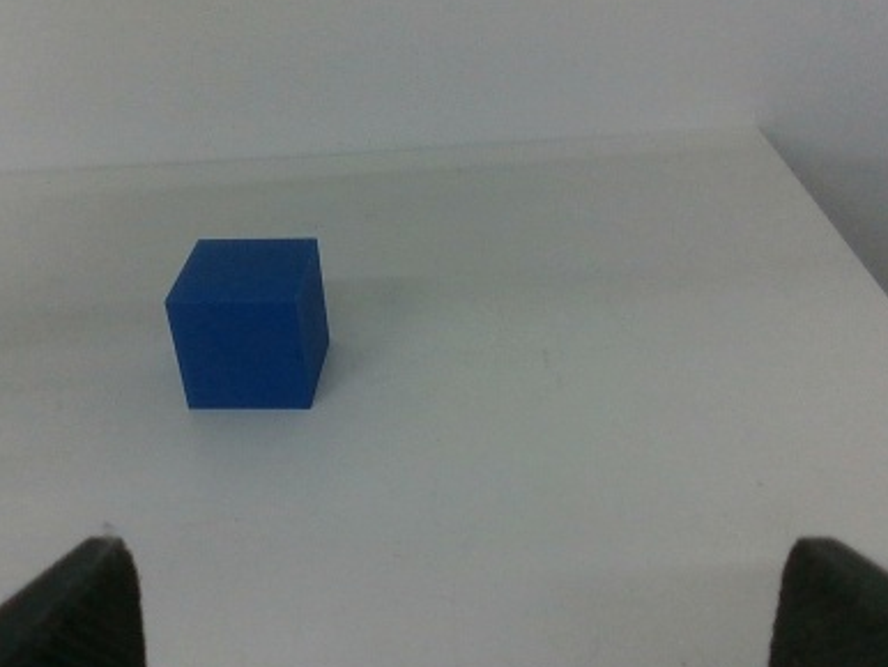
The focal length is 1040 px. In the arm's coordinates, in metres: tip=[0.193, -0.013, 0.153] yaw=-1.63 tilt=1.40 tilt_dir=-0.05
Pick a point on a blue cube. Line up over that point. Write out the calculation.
Blue cube: pixel (245, 304)
Where the gripper would land: below the picture
Gap right in the picture ≈ -0.068 m
Gap up in the picture ≈ 0.251 m
Picture right, in the arm's axes = (cos(yaw), sin(yaw)) = (cos(-1.63), sin(-1.63)) = (-0.059, -0.998)
Picture up, in the arm's axes = (-sin(yaw), cos(yaw)) = (0.998, -0.059)
Move = gap right * picture right + gap up * picture up = -0.068 * (-0.059, -0.998) + 0.251 * (0.998, -0.059) = (0.255, 0.053) m
New position = tip + move = (0.193, -0.013) + (0.255, 0.053) = (0.448, 0.040) m
Length of the move = sqrt(0.255^2 + 0.053^2) = 0.260 m
Lined up to begin with (within 0.02 m)? 0.260 >= 0.02, so no
